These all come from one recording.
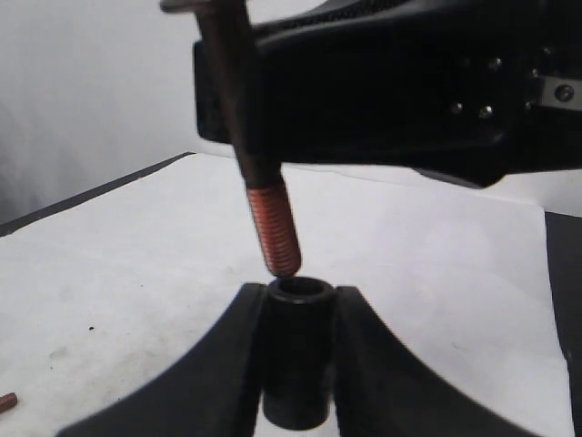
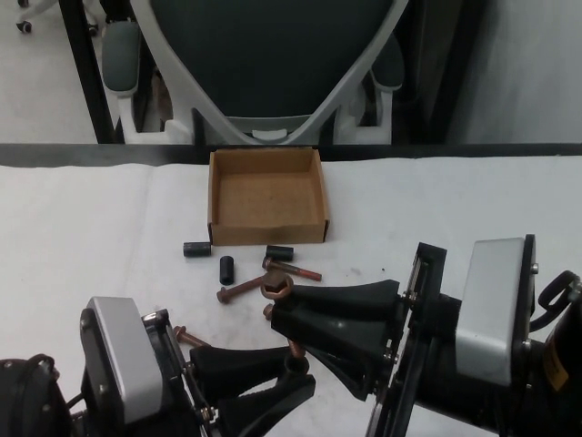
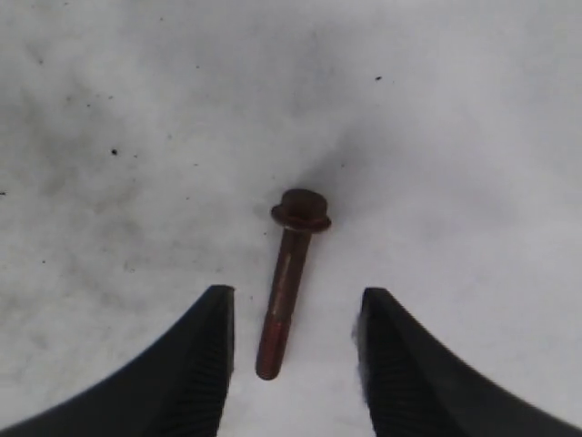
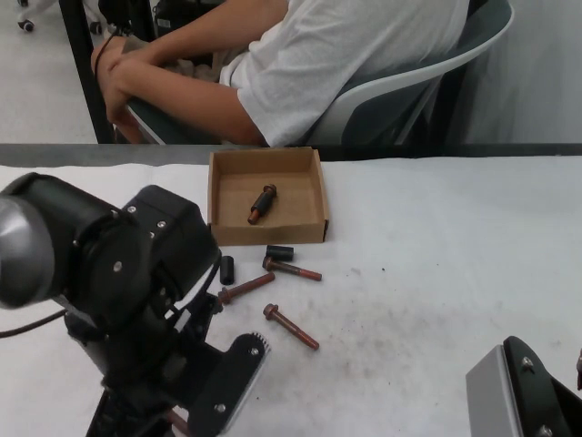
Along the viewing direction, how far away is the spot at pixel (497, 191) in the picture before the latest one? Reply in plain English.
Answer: Close to 15.1 cm.
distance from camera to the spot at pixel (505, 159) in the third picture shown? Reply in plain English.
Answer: The depth is 14.8 cm.
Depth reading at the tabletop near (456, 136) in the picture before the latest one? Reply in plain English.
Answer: Somewhere near 14.8 cm.
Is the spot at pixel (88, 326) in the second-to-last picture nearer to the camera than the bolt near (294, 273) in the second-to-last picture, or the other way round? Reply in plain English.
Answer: Looks like the bolt near (294, 273) in the second-to-last picture.
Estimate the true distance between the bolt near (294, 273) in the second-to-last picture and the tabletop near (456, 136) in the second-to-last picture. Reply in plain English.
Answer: 7.0 cm or so.
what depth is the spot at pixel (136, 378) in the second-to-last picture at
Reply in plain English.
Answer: The spot at pixel (136, 378) in the second-to-last picture sits about 7.4 cm away.
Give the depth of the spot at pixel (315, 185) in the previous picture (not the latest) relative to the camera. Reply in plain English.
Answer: I'd say 15.7 cm.
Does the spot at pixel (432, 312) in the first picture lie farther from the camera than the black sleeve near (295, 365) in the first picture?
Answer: Yep
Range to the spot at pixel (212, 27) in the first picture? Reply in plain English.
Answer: It's 8.2 cm away.
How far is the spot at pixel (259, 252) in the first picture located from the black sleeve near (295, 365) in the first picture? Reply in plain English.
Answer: Looks like 40.1 cm.
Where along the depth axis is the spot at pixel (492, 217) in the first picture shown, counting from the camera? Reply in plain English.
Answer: 59.4 cm.
